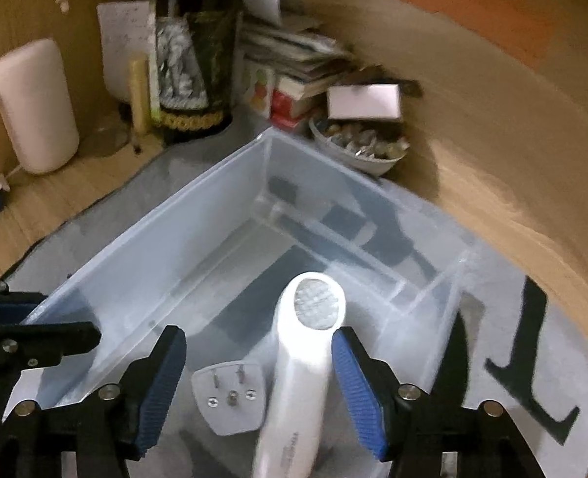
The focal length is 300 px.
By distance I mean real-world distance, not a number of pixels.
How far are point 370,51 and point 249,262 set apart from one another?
28.0 centimetres

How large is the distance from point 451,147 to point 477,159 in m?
0.036

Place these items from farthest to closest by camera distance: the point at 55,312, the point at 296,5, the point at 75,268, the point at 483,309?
the point at 296,5 > the point at 483,309 > the point at 75,268 > the point at 55,312

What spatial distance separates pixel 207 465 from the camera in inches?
5.13

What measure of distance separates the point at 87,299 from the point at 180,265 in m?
0.074

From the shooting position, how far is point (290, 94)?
27.4cm

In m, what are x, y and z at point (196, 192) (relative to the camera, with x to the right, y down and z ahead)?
(-0.055, -0.027, 0.165)

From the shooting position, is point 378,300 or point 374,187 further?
point 378,300

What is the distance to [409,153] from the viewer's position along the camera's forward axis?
34.8 cm

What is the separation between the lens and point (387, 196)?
0.188 metres

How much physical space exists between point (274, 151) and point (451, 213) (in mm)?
261

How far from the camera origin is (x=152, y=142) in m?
0.321

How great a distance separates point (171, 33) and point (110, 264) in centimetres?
19.1

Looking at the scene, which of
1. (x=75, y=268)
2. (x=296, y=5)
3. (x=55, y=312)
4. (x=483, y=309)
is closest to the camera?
(x=55, y=312)

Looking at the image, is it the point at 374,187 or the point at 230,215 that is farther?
the point at 230,215

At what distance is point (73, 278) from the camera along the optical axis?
111 millimetres

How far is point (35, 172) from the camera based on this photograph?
0.817 feet

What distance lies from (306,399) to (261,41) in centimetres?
28.7

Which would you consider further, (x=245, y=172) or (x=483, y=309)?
(x=483, y=309)

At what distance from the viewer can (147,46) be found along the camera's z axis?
0.264 meters

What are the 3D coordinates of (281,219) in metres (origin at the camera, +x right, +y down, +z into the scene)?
(-0.010, -0.016, 0.249)

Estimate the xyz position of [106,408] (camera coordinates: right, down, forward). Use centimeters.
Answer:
(-4.7, 4.3, 5.8)

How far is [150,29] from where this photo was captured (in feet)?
0.828
